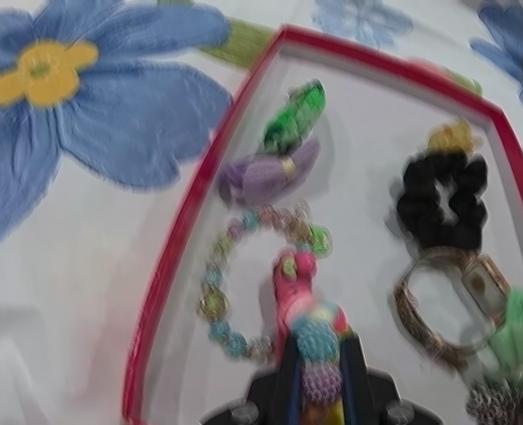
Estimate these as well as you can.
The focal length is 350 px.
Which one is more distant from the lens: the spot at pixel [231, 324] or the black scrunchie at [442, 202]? The black scrunchie at [442, 202].
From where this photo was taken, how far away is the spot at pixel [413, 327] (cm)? Approx. 14.6 centimeters.
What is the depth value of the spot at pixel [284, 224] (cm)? Approx. 17.2 centimeters.
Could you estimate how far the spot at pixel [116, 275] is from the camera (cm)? Approx. 13.5 centimeters.
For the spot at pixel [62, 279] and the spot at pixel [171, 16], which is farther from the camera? The spot at pixel [171, 16].
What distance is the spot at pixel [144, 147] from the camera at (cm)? Approx. 17.5 centimeters.
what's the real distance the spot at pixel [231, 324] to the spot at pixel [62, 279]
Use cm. Approx. 7.4 centimeters.
